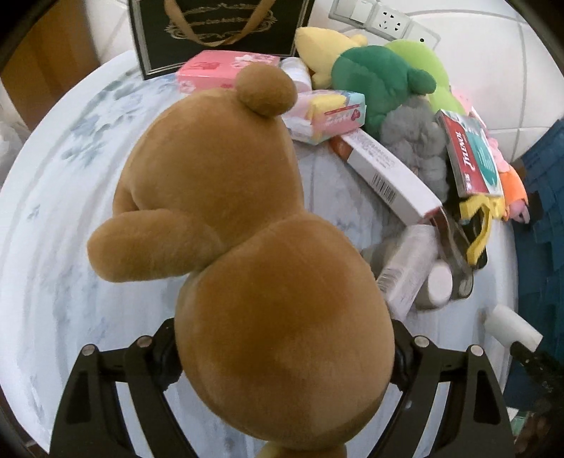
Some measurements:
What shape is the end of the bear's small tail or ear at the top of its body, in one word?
Round
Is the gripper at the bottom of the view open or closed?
It is open.
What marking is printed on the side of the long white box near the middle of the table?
A black barcode
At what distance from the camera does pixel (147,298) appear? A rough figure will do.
15 centimeters.
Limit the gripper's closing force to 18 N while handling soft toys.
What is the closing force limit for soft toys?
18 N
